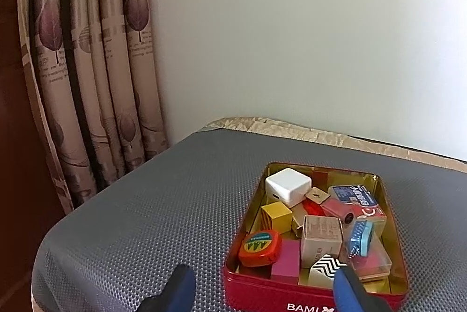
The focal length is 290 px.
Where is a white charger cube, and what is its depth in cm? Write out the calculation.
Position in the image: (286, 186)
Opposite edges: (270, 175), (304, 195)
Span in the image = √((304 − 270)² + (195 − 175)²) = 39 px
Real span ≈ 5.5 cm
Depth = focal length × real span / span in the image = 290 × 5.5 / 39 = 40.9 cm
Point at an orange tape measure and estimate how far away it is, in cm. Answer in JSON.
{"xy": [260, 247], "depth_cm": 31.5}
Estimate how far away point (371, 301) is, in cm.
8.9
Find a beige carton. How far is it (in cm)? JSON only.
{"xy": [319, 237], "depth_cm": 30.6}
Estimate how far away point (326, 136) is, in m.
0.667
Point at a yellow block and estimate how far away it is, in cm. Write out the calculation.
Position in the image: (277, 214)
Opposite edges: (261, 218), (292, 218)
Span in the image = 292 − 261 = 31 px
Real span ≈ 4.0 cm
Depth = focal length × real span / span in the image = 290 × 4.0 / 31 = 37.4 cm
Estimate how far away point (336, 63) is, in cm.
62.9
